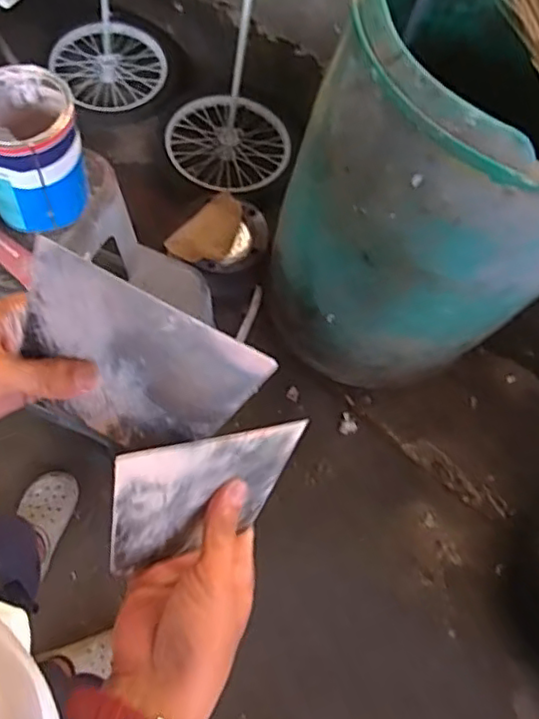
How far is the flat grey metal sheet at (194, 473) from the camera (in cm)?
39.9
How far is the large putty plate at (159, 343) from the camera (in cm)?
36.2
